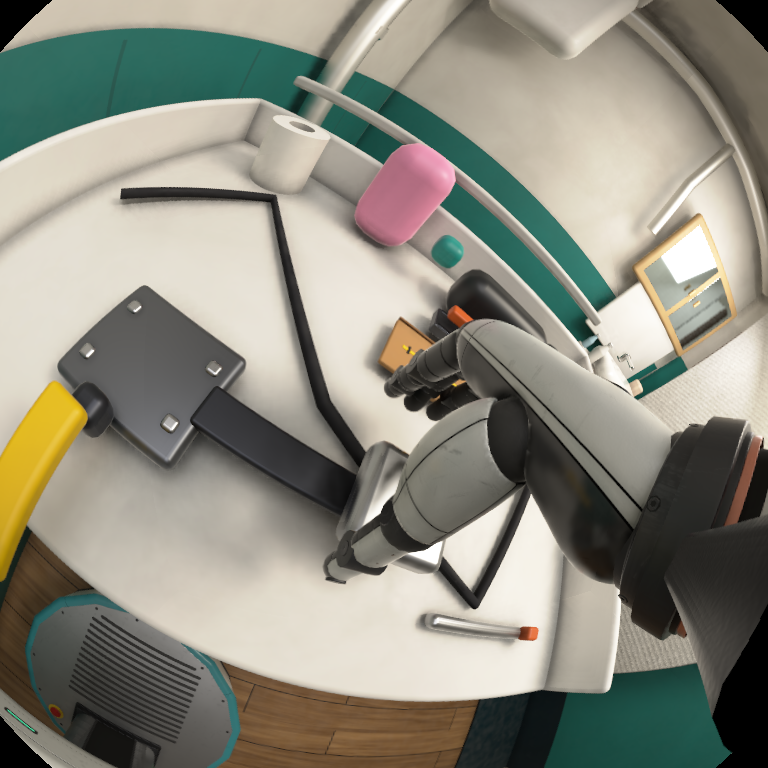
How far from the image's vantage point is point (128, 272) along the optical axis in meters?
0.238

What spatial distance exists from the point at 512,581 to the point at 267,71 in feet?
3.754

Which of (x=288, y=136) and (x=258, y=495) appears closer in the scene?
(x=258, y=495)

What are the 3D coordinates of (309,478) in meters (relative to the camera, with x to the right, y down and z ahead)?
(-0.058, 0.074, 0.227)

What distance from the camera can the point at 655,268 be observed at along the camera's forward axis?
1176mm

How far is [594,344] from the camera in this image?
1803 millimetres

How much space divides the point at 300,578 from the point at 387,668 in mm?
129

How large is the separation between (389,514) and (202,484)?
16.9 centimetres

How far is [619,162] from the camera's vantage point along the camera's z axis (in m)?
0.972

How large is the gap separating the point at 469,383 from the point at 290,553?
19.9 centimetres

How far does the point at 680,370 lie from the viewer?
148.5 centimetres

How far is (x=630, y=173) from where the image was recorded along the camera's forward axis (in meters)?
0.983

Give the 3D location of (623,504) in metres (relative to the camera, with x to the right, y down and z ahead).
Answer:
(0.059, 0.030, 0.055)

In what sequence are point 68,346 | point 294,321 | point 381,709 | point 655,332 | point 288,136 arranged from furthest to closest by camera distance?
point 655,332 → point 381,709 → point 288,136 → point 294,321 → point 68,346

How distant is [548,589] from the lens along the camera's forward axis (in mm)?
355

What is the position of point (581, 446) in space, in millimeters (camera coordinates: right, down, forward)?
(54, 17, 70)

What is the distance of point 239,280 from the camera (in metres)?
0.320

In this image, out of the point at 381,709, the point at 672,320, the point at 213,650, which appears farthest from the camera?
the point at 672,320

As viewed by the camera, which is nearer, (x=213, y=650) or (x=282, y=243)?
(x=213, y=650)

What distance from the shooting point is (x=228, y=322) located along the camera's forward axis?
0.947 feet

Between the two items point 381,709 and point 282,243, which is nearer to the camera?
point 282,243

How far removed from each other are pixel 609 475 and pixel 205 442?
26.6 centimetres

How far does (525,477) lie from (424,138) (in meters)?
1.795
